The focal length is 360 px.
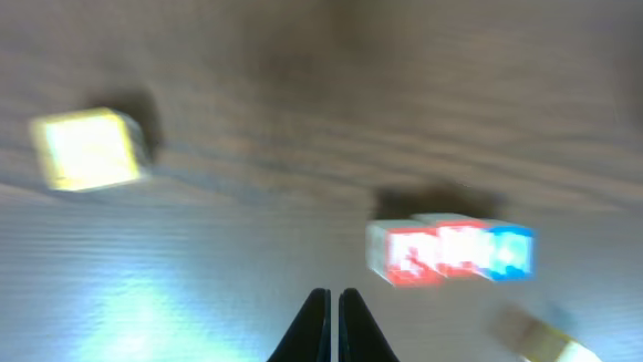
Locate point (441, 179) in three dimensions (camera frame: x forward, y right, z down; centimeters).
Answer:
(23.3, 7.8, -0.1)

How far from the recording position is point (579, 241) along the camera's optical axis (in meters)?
0.26

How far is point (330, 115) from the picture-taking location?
8.42 inches

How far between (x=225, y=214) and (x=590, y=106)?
271 mm

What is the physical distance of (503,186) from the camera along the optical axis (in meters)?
0.24

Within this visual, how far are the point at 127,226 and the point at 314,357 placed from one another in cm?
16.6

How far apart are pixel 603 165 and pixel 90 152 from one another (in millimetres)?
333

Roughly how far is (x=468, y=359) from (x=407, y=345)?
1.95 inches

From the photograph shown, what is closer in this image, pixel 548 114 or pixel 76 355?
pixel 76 355

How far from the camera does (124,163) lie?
0.16m

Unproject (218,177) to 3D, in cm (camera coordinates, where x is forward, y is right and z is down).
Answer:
(20.1, -5.7, -0.2)

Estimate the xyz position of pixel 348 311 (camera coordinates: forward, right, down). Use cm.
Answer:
(7.7, 0.6, 2.8)

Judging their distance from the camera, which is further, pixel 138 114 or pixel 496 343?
pixel 496 343

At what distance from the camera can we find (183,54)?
0.19 m

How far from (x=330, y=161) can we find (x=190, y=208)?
8.3 centimetres

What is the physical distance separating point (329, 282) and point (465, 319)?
0.10m

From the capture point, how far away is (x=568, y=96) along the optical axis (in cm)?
25.4

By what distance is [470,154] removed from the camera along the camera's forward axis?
0.24 m

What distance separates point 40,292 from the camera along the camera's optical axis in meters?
0.18

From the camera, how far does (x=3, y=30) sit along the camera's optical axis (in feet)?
0.57

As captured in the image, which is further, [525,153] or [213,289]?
[525,153]
